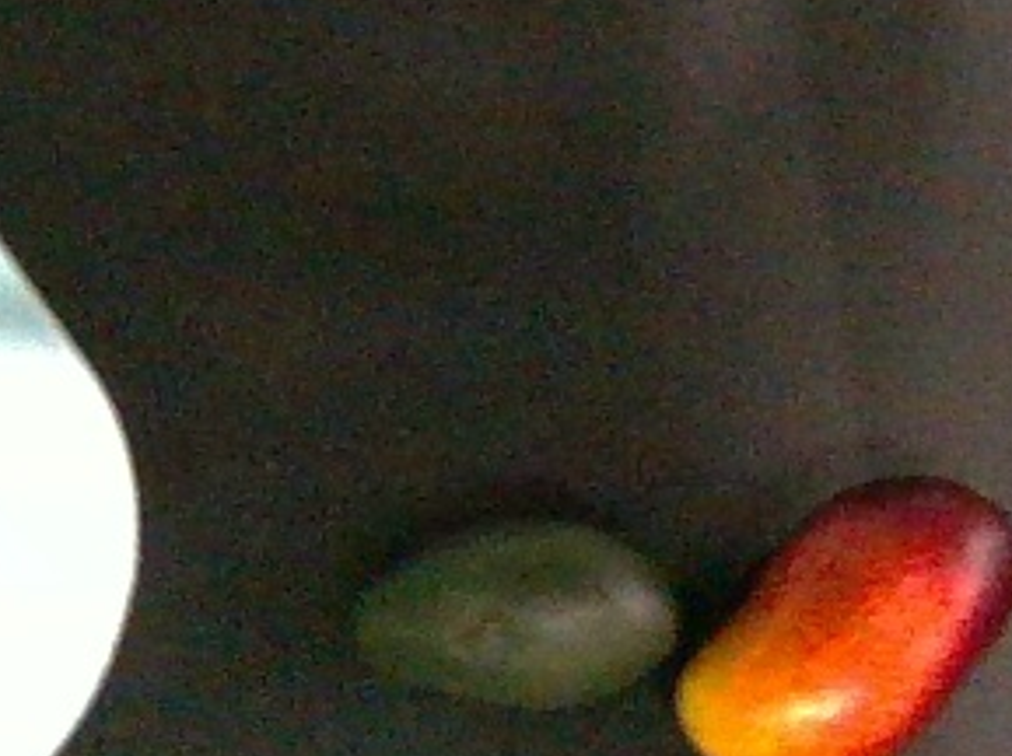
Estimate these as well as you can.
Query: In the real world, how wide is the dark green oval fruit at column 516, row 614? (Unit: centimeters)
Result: Close to 5.4 centimeters.
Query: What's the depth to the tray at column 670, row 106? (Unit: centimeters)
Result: Close to 58.4 centimeters.
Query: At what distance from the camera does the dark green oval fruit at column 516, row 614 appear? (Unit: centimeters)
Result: Roughly 42.1 centimeters from the viewpoint.
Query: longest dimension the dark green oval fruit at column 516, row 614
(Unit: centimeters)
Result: Around 9.7 centimeters, longest side.
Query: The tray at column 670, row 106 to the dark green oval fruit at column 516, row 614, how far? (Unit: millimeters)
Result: My estimate is 244 millimeters.
